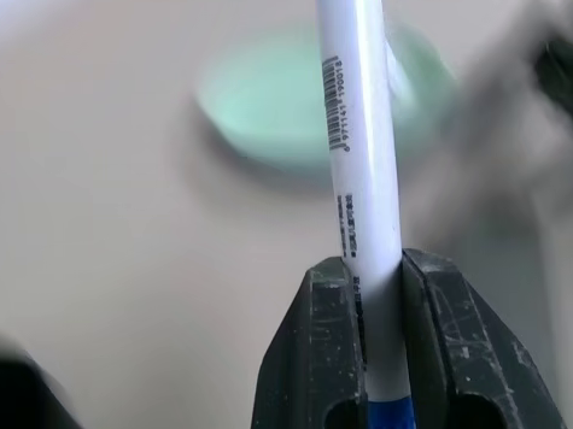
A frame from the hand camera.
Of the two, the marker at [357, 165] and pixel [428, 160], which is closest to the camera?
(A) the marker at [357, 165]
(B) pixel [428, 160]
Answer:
A
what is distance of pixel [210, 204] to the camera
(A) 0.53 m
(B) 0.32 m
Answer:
B
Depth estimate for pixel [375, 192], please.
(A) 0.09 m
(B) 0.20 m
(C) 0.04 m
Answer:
A
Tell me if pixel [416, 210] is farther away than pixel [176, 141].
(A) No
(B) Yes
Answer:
A
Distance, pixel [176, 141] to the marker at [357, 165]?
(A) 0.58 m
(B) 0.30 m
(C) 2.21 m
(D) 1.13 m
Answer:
B
